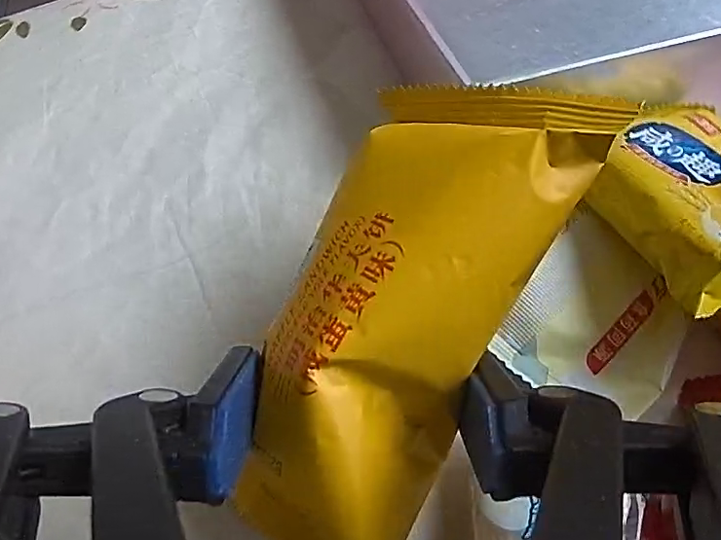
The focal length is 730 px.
> How far off is the yellow packet at pixel column 450, row 203 from whoever took this picture?
approximately 13.0 centimetres
> the yellow packet at pixel column 450, row 203, width
approximately 3.8 centimetres
